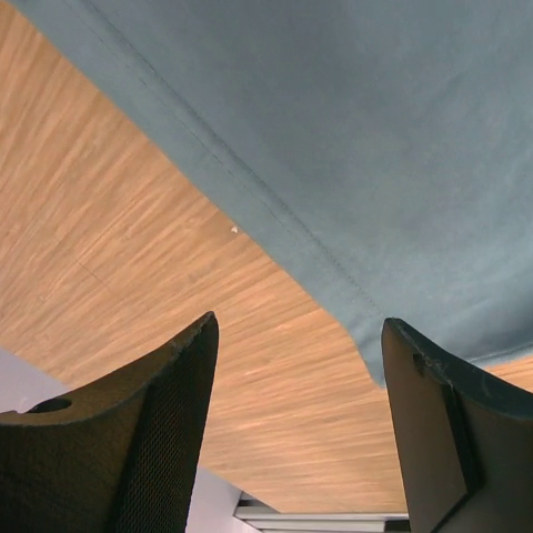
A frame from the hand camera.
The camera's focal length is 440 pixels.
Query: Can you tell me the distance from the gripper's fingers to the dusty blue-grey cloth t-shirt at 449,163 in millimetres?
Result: Approximately 71 millimetres
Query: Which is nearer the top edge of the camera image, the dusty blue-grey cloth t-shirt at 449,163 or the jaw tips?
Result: The dusty blue-grey cloth t-shirt at 449,163
